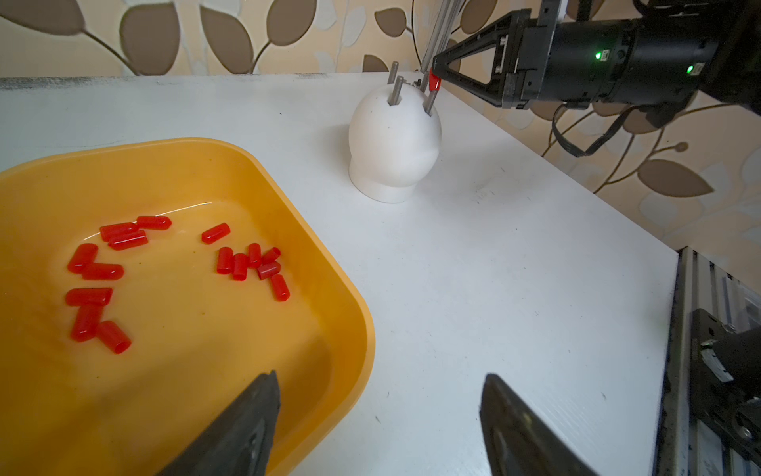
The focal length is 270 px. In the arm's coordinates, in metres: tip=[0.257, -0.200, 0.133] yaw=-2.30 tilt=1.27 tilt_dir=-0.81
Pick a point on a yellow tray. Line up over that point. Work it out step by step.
Yellow tray: at (99, 412)
Where the gripper would land: (330, 451)
Error right in the picture: about -0.140 m
Error up in the picture: about 0.011 m
Picture right, in the arm's axes = (cos(yaw), sin(yaw)) = (cos(-2.30), sin(-2.30)) = (-0.666, -0.746)
Picture up, in the arm's axes = (-sin(yaw), cos(yaw)) = (0.746, -0.666)
Move = error right * picture right + error up * picture up = -0.140 * (-0.666, -0.746) + 0.011 * (0.746, -0.666) = (0.101, 0.097) m
Target = tip + move = (0.257, -0.200) + (0.101, 0.097) = (0.358, -0.103) m
Length of the move = sqrt(0.101^2 + 0.097^2) = 0.140 m
Lined up before moving (within 0.02 m)? 0.140 >= 0.02, so no
